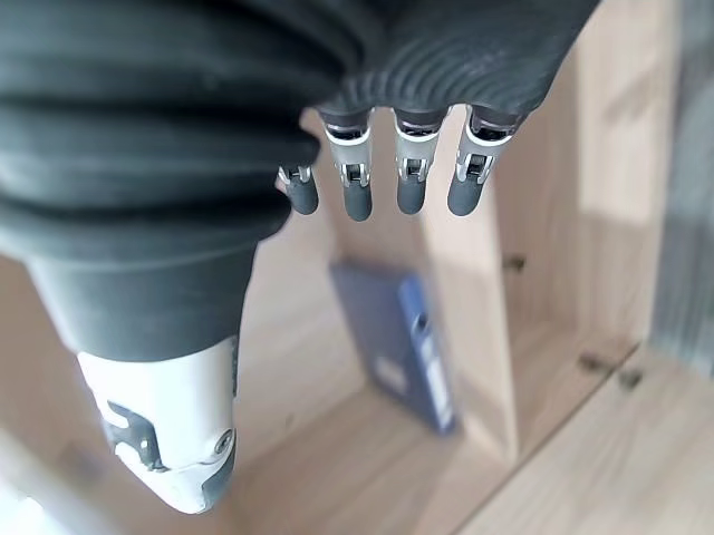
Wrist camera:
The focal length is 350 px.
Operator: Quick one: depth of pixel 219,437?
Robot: 2.9 inches.
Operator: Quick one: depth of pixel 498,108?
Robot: 3.6 inches.
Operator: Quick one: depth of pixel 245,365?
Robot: 24.9 inches.
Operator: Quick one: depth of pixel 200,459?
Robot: 2.9 inches.
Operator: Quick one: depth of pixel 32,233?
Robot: 1.8 inches.
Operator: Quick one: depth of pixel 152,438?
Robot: 2.5 inches.
